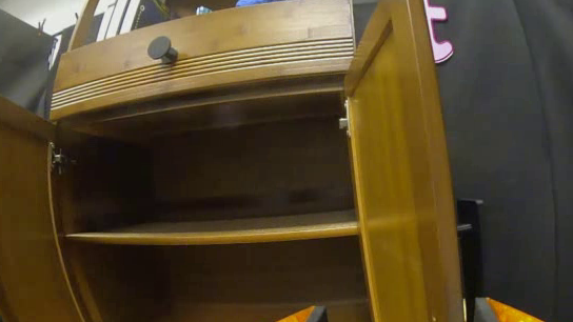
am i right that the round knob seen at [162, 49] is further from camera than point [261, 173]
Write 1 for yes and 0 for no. 0
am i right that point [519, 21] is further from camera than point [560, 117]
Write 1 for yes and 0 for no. 1
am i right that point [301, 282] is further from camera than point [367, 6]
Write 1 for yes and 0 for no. 0
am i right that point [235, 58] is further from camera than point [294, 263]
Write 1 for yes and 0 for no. 0
